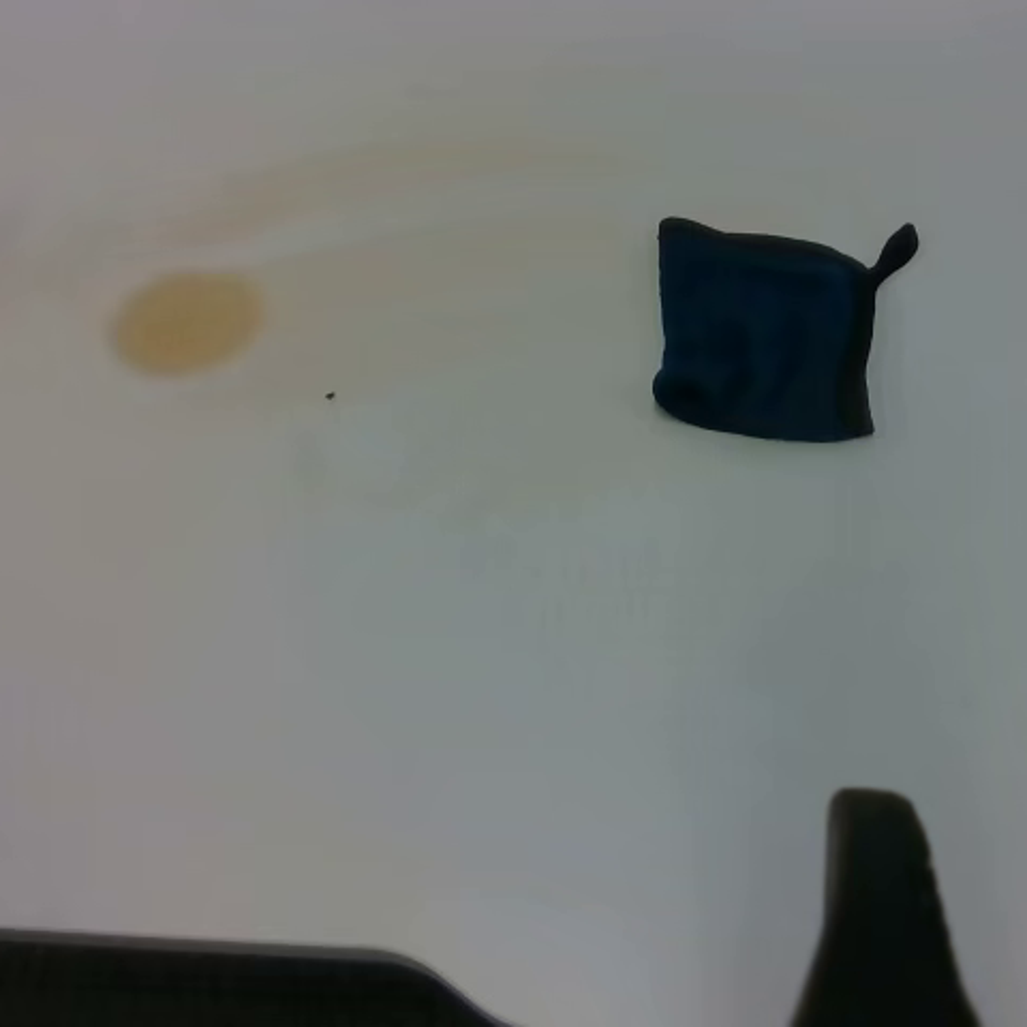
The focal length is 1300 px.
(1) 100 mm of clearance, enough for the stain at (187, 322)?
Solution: yep
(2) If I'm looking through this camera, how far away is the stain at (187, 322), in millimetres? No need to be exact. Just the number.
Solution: 616
